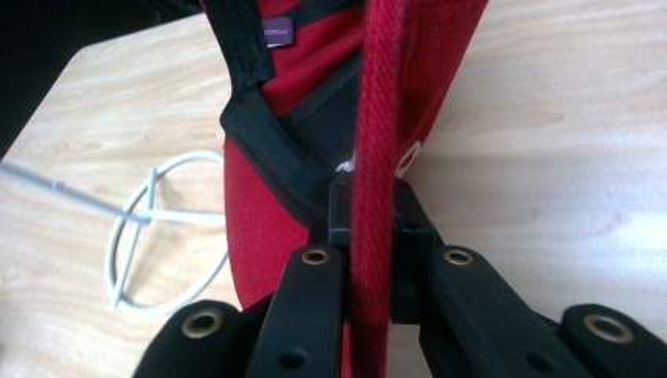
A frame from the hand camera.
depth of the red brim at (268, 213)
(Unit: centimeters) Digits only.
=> 16.9
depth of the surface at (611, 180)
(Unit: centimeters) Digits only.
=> 16.4
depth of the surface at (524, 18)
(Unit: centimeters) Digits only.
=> 22.7
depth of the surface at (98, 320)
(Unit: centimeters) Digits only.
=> 26.5
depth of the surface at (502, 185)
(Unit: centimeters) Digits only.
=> 18.5
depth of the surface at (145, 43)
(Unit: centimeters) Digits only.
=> 46.3
